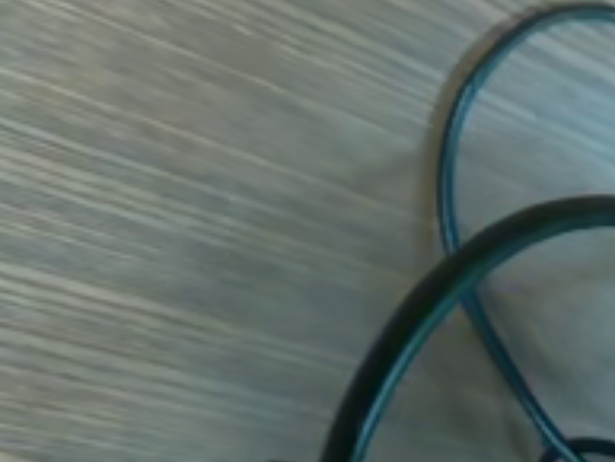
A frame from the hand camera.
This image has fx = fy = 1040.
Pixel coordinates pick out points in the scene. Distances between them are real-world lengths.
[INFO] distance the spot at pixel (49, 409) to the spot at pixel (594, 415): 134 millimetres
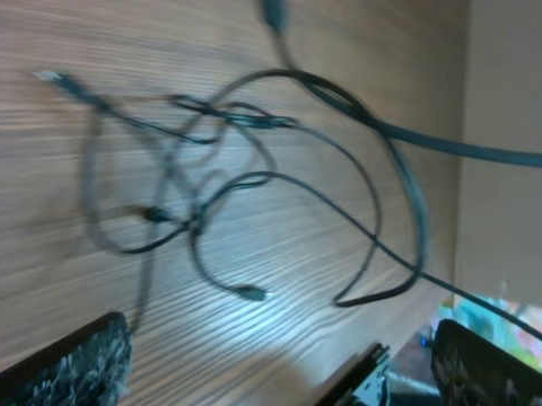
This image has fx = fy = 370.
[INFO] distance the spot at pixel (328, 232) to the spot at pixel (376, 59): 243 millimetres
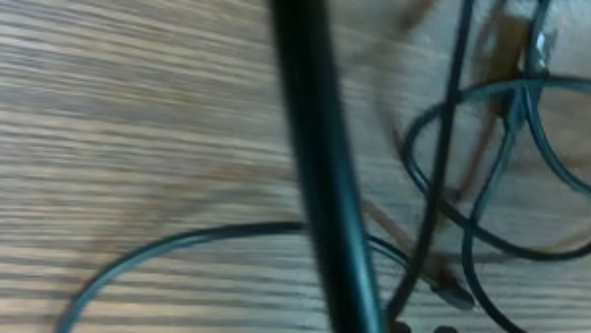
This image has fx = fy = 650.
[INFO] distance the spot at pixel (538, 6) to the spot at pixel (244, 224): 103 millimetres
